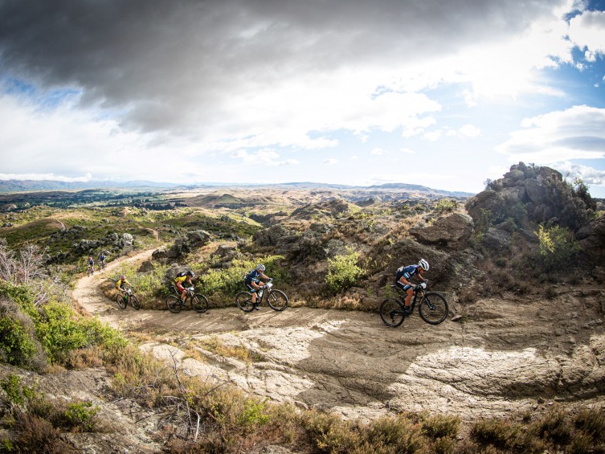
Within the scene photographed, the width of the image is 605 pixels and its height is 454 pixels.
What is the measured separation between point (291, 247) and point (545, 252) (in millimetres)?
16160

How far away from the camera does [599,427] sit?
22.2 ft

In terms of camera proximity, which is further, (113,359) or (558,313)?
(558,313)

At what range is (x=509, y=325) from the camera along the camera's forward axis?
11339 millimetres

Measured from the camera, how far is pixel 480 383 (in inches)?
348

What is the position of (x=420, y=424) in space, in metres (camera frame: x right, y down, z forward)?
(2.87, 4.84, 7.16)

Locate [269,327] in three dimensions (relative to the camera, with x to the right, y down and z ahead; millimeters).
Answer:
(-1619, 4871, 13887)

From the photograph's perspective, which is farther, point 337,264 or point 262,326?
point 337,264

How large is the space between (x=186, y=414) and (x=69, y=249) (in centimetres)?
6062

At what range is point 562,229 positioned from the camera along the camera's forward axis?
15796mm

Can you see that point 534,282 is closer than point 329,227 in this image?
Yes

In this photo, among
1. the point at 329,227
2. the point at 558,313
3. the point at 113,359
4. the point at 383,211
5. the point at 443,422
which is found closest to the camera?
the point at 443,422

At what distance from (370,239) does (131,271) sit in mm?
24821

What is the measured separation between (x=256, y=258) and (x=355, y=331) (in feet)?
42.9

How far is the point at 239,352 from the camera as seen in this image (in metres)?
11.3

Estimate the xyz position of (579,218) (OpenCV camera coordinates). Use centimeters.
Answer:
(1505, -45, 1630)

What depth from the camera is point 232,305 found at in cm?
1752

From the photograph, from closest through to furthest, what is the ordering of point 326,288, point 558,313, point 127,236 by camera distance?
1. point 558,313
2. point 326,288
3. point 127,236

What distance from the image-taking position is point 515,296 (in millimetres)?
13083

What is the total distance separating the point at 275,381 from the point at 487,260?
41.6ft

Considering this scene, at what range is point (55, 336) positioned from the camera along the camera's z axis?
29.0 feet

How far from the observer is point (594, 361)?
8913 mm

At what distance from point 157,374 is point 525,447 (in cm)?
922
